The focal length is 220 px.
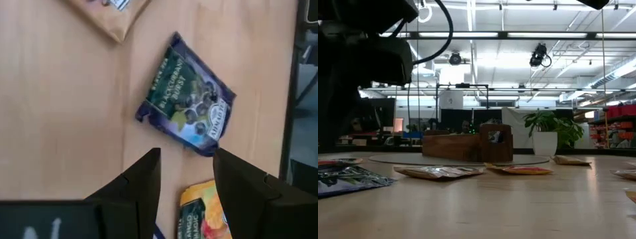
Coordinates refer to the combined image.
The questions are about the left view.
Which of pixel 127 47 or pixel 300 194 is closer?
pixel 300 194

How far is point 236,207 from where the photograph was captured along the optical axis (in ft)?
0.253

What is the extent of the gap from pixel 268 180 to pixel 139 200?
42 mm

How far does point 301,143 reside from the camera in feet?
0.851

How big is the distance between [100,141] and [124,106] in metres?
0.024

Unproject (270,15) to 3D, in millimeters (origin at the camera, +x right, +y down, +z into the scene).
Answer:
(110, -103, 206)

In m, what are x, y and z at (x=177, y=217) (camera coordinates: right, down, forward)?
(0.014, 0.073, 0.158)

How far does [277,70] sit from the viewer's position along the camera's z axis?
0.222 meters

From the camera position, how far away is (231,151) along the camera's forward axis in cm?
18.8

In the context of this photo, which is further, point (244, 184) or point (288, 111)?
point (288, 111)

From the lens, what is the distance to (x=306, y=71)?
0.772 feet

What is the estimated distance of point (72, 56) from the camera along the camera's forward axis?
0.109 meters

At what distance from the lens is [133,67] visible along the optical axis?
0.128 metres

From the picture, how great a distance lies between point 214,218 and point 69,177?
0.124 meters

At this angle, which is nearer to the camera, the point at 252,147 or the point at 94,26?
the point at 94,26

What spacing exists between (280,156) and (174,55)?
0.186m

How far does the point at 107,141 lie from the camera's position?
123 mm
